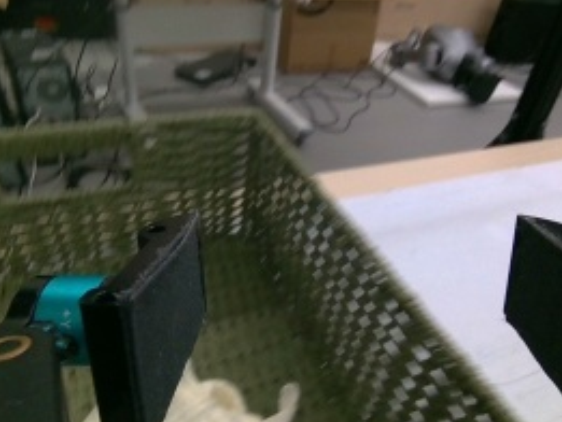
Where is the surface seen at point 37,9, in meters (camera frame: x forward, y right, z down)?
(2.344, -1.170, -0.971)

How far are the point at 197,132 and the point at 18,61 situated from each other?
4.494 feet

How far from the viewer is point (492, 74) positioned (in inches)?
90.67

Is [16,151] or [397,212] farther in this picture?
[397,212]

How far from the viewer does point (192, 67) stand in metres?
2.294

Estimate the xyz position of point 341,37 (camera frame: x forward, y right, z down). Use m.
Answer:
(2.453, 0.320, -0.908)

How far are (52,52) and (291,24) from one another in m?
1.191

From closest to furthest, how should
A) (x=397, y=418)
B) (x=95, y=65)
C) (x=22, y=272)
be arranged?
(x=397, y=418) < (x=22, y=272) < (x=95, y=65)

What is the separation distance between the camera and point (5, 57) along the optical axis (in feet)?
4.755

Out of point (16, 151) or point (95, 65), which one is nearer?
point (16, 151)

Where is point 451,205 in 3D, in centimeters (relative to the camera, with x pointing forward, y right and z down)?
(48.4, 18.0, -0.6)

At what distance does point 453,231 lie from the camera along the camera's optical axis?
45.0 centimetres

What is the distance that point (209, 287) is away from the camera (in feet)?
1.158

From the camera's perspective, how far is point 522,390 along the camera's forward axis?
1.019 feet

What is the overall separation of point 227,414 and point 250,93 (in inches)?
80.18

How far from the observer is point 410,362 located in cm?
20.9

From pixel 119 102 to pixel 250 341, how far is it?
1.815m

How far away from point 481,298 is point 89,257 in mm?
313

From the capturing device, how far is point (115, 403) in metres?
0.071

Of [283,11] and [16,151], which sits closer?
[16,151]

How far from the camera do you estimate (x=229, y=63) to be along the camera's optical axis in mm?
2352

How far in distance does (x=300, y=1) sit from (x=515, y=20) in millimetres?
1516

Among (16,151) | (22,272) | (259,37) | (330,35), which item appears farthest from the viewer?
(330,35)
